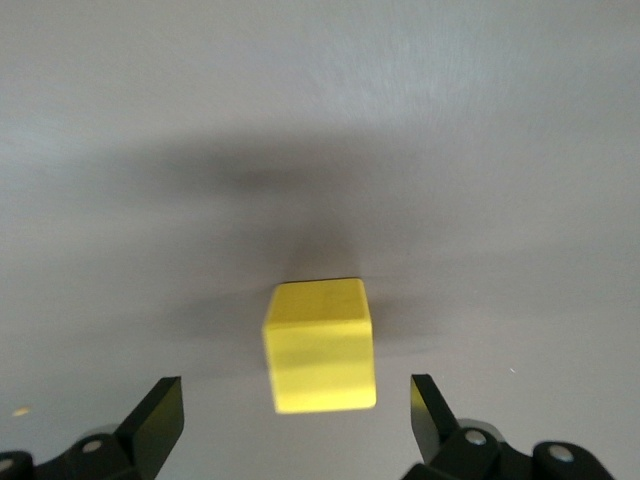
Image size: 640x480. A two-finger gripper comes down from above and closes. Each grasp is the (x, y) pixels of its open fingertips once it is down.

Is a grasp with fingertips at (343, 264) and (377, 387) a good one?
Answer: Yes

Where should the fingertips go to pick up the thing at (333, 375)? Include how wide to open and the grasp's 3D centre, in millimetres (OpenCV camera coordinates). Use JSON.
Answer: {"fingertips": [[258, 339], [389, 329]], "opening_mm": 72, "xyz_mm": [0, 50, 210]}

